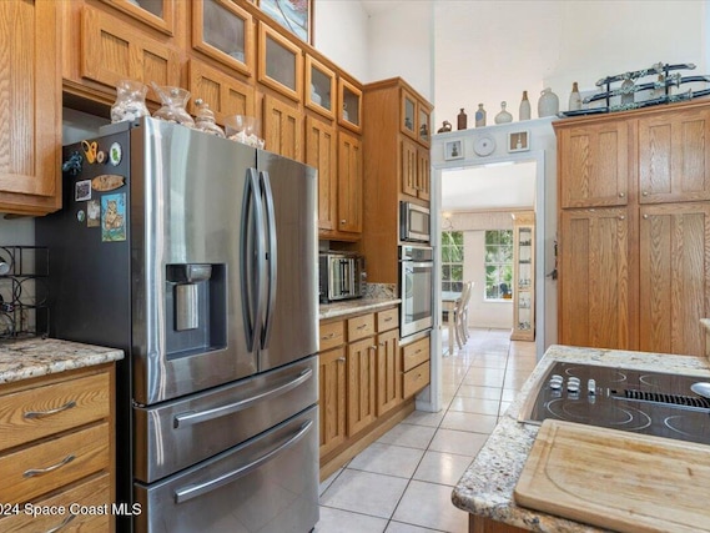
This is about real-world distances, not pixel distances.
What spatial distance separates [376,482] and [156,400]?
157cm

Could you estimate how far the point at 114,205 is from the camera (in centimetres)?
141

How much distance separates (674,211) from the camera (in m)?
2.65

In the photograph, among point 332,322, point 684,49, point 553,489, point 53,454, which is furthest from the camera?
point 684,49

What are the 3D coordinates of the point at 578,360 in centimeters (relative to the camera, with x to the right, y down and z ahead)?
(82, 34, 149)

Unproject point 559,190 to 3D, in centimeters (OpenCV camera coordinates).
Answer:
(151, -56, 300)

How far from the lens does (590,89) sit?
3285 mm

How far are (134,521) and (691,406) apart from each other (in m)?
1.63

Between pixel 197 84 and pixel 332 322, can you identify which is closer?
pixel 197 84

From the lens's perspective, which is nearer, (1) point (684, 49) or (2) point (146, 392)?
(2) point (146, 392)

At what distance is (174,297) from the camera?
1442 mm

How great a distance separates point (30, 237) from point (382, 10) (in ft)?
11.4

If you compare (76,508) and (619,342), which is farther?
(619,342)

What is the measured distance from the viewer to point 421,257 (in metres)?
3.52

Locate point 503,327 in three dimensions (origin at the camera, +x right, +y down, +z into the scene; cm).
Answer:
(295, 121, 812)

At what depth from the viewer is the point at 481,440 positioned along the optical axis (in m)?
2.97

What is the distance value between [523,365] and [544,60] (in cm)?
340

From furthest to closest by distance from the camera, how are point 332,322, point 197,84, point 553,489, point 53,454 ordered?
point 332,322
point 197,84
point 53,454
point 553,489

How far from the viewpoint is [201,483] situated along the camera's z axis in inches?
56.7

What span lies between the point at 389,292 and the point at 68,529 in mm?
2341

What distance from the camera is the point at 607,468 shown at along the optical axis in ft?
2.11

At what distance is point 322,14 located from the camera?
331 cm

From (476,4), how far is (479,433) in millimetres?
3629
